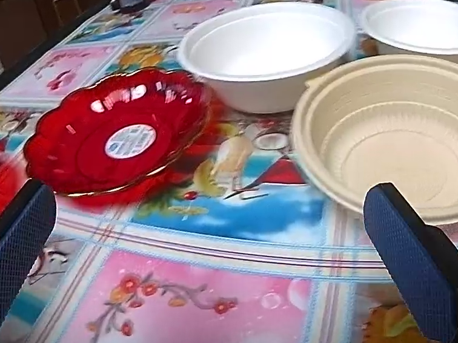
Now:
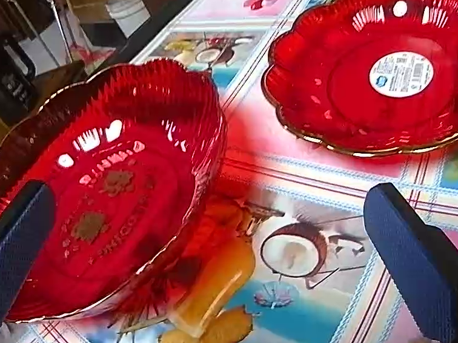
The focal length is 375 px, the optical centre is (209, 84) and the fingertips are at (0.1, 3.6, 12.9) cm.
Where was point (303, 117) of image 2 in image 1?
[47, 172]
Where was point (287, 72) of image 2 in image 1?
[45, 139]
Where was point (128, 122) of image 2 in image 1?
out of view
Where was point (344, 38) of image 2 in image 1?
[95, 114]
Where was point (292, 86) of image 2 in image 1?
[46, 149]
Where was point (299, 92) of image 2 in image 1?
[51, 154]
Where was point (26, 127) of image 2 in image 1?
out of view
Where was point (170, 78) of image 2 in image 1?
out of view
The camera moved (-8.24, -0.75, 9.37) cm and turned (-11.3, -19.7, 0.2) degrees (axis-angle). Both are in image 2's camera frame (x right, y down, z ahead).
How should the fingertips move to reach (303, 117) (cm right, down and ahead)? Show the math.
Same point in image 1: (47, 172)
Lens distortion: too large to triangulate
Estimated depth ~ 20.6 cm
Right of the camera ~ 5.3 cm
Down from the camera ~ 1.9 cm
Offset = (right, down, depth) - fingertips = (5.3, 1.9, 20.6) - (0.1, 3.6, 12.9) = (5.2, -1.7, 7.7) cm
Between the fingers? no
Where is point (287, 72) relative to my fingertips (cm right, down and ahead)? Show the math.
Same point in image 1: (45, 139)
Lens distortion: too large to triangulate
Estimated depth ~ 24.3 cm
Right of the camera = (x - centre x) * depth / focal length = (287 - 209) * 24.3 / 375 = 5.1 cm
Down from the camera = (y - centre y) * depth / focal length = (72 - 84) * 24.3 / 375 = -0.8 cm
Offset = (right, down, depth) - fingertips = (5.1, -0.8, 24.3) - (0.1, 3.6, 12.9) = (5.0, -4.4, 11.4) cm
Between the fingers? no
